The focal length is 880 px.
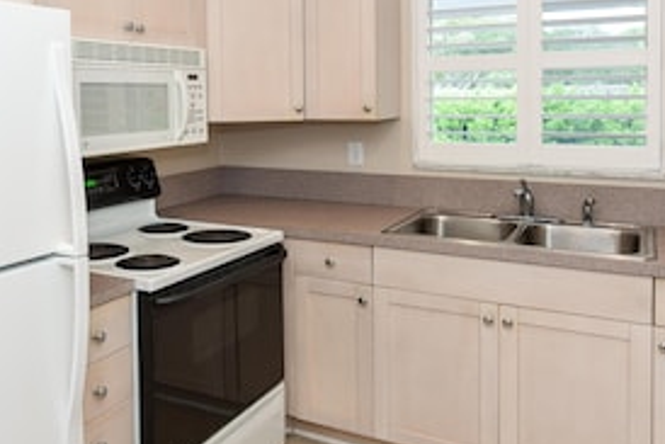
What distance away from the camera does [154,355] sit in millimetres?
2470

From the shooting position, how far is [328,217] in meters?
3.66

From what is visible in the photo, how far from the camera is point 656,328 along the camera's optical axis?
9.13ft

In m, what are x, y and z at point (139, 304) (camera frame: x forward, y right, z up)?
(2.45, -0.55, -0.23)

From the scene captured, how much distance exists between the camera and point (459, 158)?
12.5 feet

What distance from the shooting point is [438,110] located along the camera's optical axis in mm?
3847

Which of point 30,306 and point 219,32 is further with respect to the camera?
point 219,32

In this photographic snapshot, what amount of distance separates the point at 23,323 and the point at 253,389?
1595mm

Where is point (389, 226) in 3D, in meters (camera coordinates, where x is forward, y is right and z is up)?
(3.42, 0.21, -0.03)

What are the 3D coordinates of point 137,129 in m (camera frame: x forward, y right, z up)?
(2.88, -0.64, 0.30)

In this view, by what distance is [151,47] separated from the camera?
9.81 feet

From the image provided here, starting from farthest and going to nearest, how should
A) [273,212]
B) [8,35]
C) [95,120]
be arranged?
[273,212]
[95,120]
[8,35]

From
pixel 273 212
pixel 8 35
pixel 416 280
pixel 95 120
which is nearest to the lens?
pixel 8 35

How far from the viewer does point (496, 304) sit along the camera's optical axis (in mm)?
3045

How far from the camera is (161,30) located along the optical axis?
322 cm

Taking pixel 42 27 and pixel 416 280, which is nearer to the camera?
pixel 42 27

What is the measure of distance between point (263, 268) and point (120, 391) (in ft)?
2.85

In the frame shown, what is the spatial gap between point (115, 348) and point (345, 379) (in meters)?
1.20

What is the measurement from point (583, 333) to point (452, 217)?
0.93 m

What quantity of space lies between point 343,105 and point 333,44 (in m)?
0.24

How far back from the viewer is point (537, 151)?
3656mm

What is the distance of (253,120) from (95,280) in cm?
140

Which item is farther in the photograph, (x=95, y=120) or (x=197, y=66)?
(x=197, y=66)
